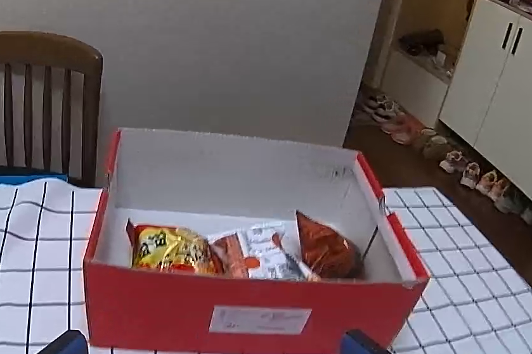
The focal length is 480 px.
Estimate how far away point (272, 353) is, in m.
0.422
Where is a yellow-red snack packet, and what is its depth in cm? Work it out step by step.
Pixel: (172, 249)
Opposite edges: (131, 246), (215, 252)
Apparent size = sqrt((215 - 131)^2 + (252 - 246)^2) = 84 px
Actual size ≈ 8.0 cm
Distance = focal length * actual size / apparent size = 480 * 8.0 / 84 = 45.7 cm
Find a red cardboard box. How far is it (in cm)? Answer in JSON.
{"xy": [252, 309], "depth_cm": 37.2}
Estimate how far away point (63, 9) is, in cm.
100.8
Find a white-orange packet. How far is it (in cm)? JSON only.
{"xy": [252, 249], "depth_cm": 44.3}
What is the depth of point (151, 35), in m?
1.115
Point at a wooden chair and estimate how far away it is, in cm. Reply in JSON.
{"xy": [17, 100], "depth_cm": 109.7}
